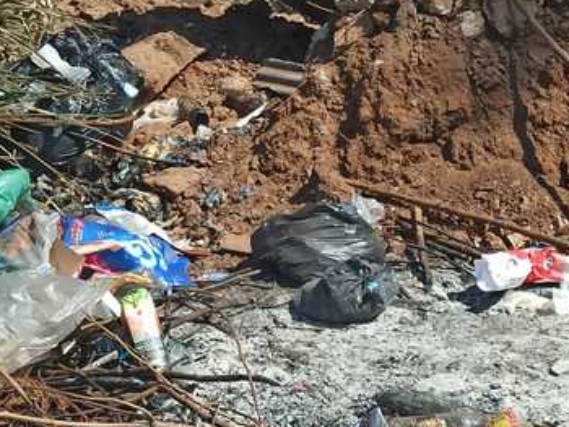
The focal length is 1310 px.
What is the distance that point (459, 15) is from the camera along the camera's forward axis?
23.0 ft

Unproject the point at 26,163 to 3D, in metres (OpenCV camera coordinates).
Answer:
(-1.35, -0.26, 6.81)

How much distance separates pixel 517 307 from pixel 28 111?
2698mm

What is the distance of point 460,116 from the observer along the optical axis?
22.3ft

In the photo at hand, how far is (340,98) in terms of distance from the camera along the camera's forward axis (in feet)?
23.3

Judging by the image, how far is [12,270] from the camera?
17.8 ft

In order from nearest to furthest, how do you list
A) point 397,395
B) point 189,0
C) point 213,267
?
point 397,395, point 213,267, point 189,0

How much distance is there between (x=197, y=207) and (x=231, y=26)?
2323 mm

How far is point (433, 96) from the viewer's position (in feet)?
22.5

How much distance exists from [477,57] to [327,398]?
2629mm

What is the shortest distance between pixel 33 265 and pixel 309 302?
118 cm

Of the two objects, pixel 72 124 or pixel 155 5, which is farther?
pixel 155 5

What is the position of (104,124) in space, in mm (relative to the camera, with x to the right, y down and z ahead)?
(-944, -470, 6847)

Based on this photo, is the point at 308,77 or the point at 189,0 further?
the point at 189,0

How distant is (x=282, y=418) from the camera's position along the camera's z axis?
4.70 metres

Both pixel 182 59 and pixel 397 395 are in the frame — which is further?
pixel 182 59

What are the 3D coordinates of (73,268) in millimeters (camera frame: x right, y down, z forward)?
(-858, 225, 5315)

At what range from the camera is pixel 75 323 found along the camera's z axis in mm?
4785

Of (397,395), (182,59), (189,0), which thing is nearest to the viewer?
(397,395)

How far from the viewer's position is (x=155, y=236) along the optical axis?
245 inches

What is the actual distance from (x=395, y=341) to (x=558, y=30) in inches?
91.4

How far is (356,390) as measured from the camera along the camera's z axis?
493cm

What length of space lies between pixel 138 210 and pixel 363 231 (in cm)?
147
